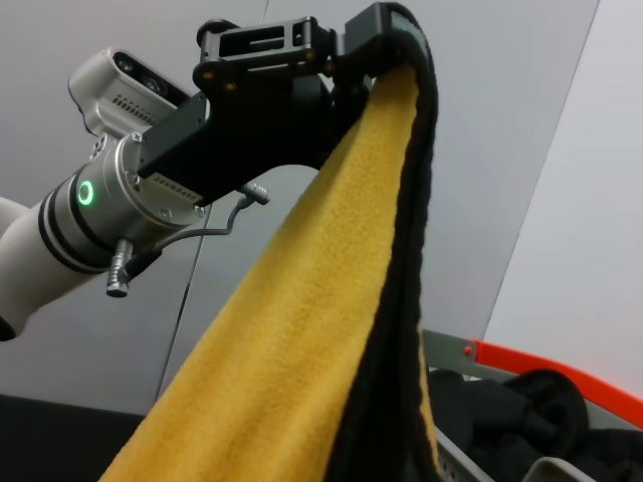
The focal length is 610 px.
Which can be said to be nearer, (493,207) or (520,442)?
(520,442)

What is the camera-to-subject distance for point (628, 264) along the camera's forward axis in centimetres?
63.5

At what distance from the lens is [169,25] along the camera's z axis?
0.619 m

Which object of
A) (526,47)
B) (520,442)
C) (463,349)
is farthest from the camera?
(526,47)

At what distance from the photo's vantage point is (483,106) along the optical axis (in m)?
0.739

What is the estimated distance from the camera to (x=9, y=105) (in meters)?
0.589

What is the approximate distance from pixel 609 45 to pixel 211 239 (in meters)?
0.520

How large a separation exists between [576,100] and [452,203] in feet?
0.647

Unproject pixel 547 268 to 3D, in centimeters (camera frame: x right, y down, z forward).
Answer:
(26.3, 3.1, 73.4)

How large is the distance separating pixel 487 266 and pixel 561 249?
9.6 cm

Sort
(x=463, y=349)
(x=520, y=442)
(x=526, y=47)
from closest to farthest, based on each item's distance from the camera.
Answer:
(x=520, y=442)
(x=463, y=349)
(x=526, y=47)

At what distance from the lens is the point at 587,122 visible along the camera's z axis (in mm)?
732

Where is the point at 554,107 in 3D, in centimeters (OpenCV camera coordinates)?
(28.4, -17.0, 77.0)

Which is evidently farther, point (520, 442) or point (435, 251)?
point (435, 251)

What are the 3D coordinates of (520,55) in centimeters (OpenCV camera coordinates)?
(23.3, -22.7, 74.2)

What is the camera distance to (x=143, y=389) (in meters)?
0.683

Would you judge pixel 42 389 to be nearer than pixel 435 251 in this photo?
Yes

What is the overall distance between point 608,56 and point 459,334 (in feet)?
1.252

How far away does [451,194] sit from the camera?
2.453 ft

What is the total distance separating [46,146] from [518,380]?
531 millimetres

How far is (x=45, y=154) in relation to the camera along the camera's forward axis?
60.6 centimetres

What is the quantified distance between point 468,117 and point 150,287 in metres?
0.420

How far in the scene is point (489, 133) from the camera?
2.455 ft
